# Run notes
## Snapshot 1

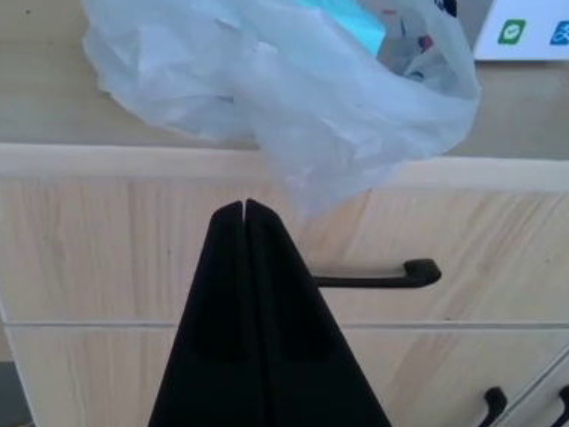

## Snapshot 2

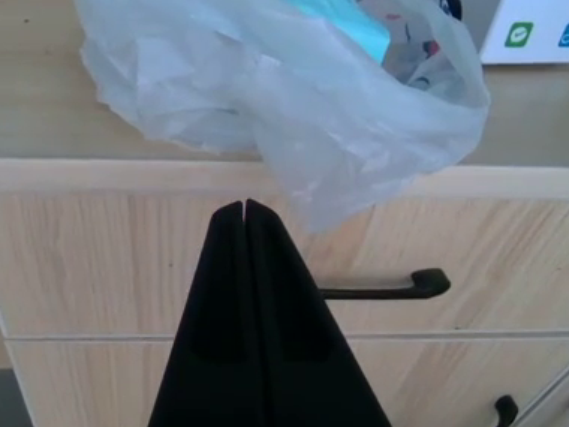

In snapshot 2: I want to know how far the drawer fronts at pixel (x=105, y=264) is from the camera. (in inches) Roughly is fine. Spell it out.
twelve inches
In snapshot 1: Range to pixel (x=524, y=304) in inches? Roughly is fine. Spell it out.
sixteen inches
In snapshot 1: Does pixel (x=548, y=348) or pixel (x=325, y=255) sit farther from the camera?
pixel (x=548, y=348)
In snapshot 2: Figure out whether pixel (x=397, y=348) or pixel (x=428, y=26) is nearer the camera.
pixel (x=428, y=26)
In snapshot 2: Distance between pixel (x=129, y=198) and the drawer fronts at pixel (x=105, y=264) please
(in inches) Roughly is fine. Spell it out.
two inches
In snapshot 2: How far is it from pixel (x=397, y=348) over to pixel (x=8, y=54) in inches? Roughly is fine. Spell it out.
fourteen inches
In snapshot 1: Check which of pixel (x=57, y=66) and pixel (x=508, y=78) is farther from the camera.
pixel (x=508, y=78)
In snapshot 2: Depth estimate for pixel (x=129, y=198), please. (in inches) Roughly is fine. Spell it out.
eleven inches
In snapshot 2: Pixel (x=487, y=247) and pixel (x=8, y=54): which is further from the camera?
pixel (x=487, y=247)
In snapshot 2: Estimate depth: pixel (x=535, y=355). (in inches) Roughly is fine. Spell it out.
seventeen inches
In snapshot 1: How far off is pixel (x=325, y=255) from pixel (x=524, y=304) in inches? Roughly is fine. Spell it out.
seven inches
